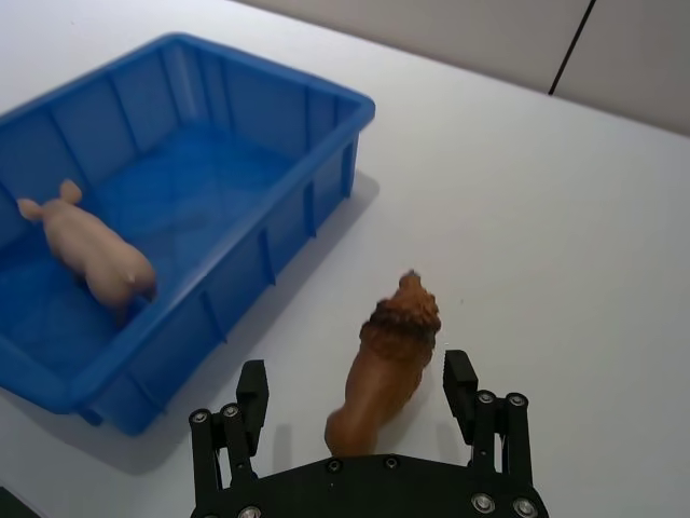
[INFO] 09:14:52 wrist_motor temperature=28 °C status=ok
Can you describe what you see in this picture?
A black two-fingered gripper is reaching over a brown toy animal with a mane on a white surface, beside a blue plastic bin that holds a pink toy pig.
hey which is further back, point column 91, row 28 or the reddish-brown doll @ column 401, row 325
Tell me briefly.
The farther one is point column 91, row 28.
Tell me the distance from the viewpoint to the table @ column 539, row 216. Tell me briefly.
It's roughly 12.4 in from the lens.
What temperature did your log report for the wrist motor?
28 °C
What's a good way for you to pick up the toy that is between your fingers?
Grip it gently around the body's sides.
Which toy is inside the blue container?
The pink toy pig.
How far would I have to move to get from the box @ column 325, row 103 to the reddish-brown doll @ column 401, row 325 in a straight line? Tell me briefly.
Around 6.9 in.
